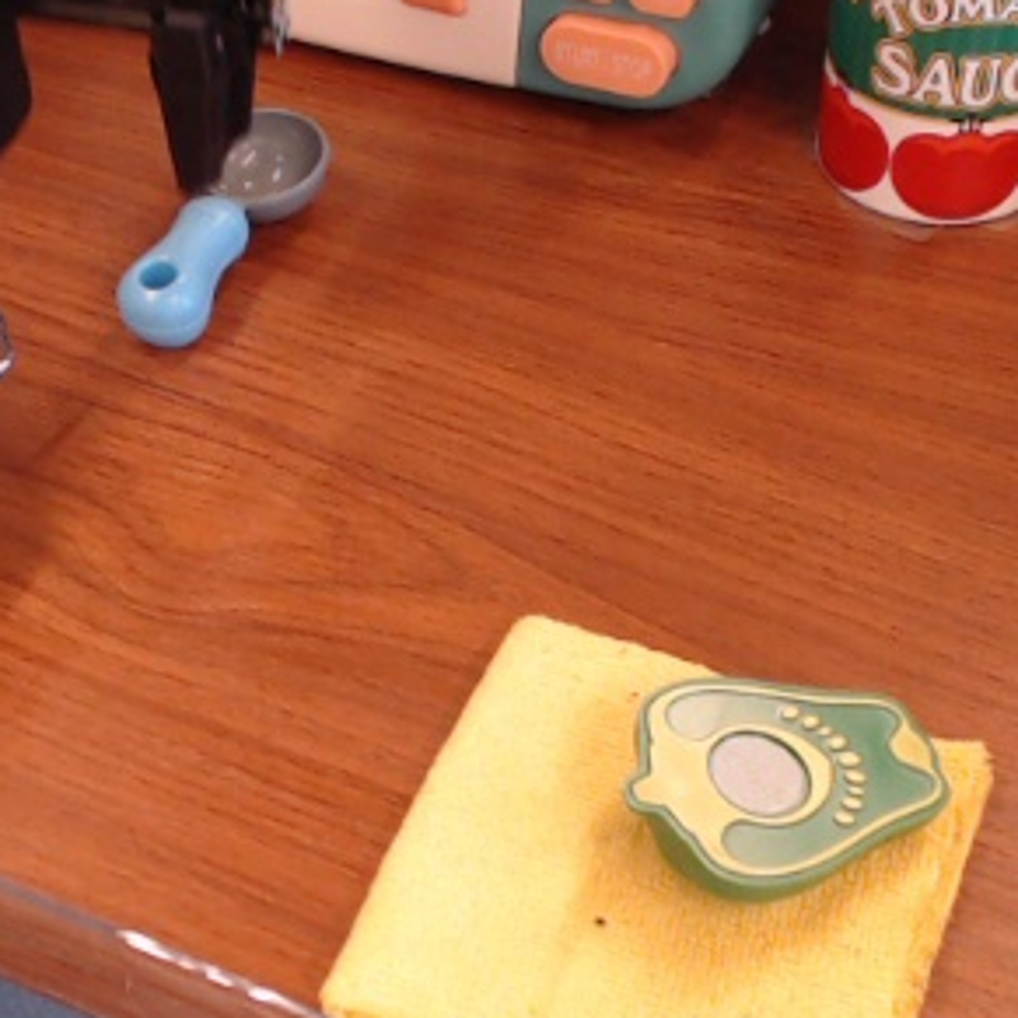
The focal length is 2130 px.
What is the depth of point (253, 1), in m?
0.470
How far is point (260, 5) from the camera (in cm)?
47.1
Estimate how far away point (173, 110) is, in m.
0.485
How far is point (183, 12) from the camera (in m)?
0.466
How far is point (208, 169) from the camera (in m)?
0.496
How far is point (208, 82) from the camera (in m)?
0.475
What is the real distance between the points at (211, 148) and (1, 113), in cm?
6.4
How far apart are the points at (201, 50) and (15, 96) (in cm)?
7.8
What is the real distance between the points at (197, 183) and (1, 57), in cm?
6.1
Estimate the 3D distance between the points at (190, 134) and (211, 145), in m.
0.005
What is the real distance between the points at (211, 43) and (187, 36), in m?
0.005
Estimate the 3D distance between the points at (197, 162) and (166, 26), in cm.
3.7
